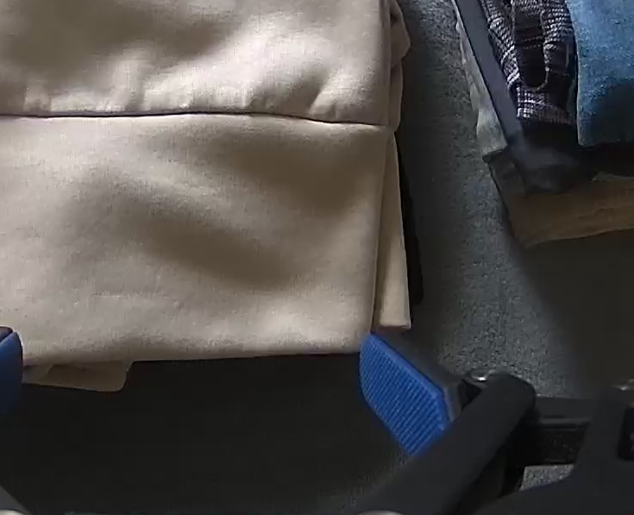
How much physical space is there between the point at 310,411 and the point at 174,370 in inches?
2.25

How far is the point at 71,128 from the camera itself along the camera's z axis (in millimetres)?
203

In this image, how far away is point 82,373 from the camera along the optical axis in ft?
0.685

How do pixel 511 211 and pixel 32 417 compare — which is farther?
pixel 511 211

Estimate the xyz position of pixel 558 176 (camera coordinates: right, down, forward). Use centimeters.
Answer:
(9.8, -3.0, 24.4)

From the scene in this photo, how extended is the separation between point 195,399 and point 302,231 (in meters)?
0.078

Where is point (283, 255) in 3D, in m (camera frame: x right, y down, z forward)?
(-0.012, -0.001, 0.237)

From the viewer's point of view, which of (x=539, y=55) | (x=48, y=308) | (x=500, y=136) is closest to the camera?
(x=48, y=308)

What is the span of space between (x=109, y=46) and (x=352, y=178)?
0.104 m

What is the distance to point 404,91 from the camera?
30.9 cm

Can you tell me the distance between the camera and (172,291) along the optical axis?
21.2 centimetres

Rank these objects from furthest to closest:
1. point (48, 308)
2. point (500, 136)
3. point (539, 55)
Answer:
point (500, 136)
point (539, 55)
point (48, 308)

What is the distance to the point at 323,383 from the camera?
0.858 ft

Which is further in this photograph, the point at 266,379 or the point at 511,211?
the point at 511,211

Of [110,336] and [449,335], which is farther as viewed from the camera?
[449,335]

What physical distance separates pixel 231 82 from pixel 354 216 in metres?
0.069

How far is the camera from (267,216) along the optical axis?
0.769ft

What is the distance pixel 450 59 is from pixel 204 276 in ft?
0.606

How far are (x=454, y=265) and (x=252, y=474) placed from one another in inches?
5.03

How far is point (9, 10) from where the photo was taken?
0.646ft

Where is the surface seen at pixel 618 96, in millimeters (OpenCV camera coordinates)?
(106, -51, 201)

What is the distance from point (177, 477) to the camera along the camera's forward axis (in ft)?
0.785

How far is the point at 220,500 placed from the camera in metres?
0.242
